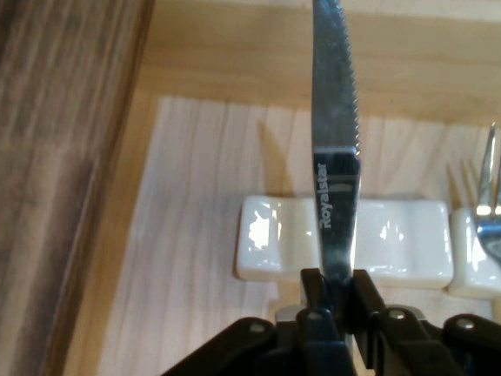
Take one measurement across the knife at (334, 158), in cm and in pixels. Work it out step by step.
True size ≈ 1.3 cm
Opposite edges: (313, 159), (358, 157)
Size in pixels = √((358 − 313)² + (159 − 157)²) = 45 px
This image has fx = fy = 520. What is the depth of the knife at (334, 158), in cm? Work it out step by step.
Depth = focal length × true size / size in pixels = 520 × 1.3 / 45 = 15.0 cm
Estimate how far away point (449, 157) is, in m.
0.288
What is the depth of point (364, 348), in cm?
15.2
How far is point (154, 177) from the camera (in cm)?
30.5
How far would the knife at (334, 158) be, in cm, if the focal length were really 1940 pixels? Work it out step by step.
Depth = focal length × true size / size in pixels = 1940 × 1.3 / 45 = 56.0 cm
